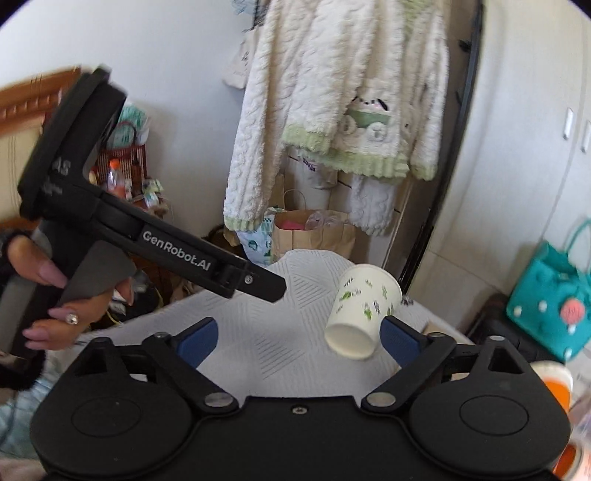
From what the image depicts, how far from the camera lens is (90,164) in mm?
112

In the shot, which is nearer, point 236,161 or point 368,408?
point 368,408

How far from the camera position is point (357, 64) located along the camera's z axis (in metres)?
0.465

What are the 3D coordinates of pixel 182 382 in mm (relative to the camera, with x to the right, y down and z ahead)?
(-30, 32, 61)

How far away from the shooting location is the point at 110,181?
0.708 metres

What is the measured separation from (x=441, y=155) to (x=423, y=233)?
281 mm

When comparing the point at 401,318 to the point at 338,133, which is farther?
the point at 338,133

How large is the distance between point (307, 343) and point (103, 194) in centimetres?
22.6

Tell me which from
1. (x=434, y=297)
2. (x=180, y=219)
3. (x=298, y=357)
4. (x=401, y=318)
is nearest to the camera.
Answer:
(x=298, y=357)

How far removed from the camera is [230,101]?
1125mm

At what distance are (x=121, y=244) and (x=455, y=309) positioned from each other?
1014 millimetres

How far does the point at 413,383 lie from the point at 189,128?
1300 mm

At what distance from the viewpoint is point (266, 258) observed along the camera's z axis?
1169 millimetres

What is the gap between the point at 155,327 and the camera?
0.809ft

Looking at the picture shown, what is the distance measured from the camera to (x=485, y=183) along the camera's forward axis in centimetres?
67.3

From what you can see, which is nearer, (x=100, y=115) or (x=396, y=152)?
(x=100, y=115)

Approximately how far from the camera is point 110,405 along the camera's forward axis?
46 mm

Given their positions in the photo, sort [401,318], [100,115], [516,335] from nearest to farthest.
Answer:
[100,115] < [401,318] < [516,335]

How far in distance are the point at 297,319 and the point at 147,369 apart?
22.6cm

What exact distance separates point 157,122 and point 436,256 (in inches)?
48.20

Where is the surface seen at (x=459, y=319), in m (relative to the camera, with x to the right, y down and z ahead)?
(0.586, 0.226, 0.863)

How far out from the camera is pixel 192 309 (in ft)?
0.909

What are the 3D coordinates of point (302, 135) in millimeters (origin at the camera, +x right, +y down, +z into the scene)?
(8, -256, 538)
